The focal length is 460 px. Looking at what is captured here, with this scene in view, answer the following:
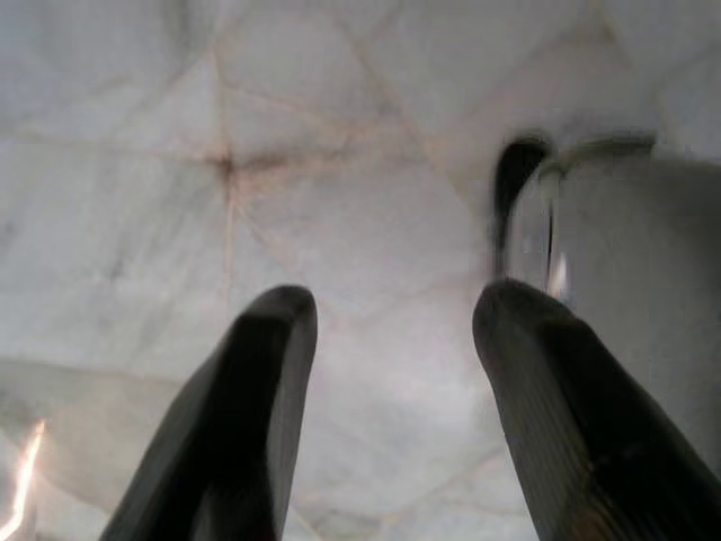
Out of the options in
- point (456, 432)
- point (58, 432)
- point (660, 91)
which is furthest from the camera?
point (58, 432)

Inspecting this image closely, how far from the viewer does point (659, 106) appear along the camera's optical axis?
0.57 m

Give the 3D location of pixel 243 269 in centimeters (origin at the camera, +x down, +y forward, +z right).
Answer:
(0.3, 65.0, -17.1)

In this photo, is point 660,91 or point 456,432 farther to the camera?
point 456,432

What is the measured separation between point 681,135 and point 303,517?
2.521ft

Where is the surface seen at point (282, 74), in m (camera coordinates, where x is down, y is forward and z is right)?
(-0.248, 0.588, -0.106)

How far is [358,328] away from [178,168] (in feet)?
1.09

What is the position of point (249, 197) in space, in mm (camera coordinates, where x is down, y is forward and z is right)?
(-96, 627, -158)

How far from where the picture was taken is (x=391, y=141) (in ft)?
1.95

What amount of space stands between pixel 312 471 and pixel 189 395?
0.71 m

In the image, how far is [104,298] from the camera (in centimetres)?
68.6

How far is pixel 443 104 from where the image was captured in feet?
1.92

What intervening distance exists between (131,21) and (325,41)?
25.9 centimetres

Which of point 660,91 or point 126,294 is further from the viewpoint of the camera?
point 126,294

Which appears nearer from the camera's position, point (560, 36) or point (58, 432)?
point (560, 36)

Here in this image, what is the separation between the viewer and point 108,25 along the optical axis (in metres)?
0.60

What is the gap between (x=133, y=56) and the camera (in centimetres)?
60.5

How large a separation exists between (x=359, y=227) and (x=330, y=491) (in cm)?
41.8

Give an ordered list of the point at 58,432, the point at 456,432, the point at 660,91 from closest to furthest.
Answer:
the point at 660,91, the point at 456,432, the point at 58,432

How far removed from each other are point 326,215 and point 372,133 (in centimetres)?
12.4

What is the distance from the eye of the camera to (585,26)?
0.56m

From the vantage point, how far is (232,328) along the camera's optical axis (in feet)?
0.25

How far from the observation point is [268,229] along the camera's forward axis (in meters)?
0.63
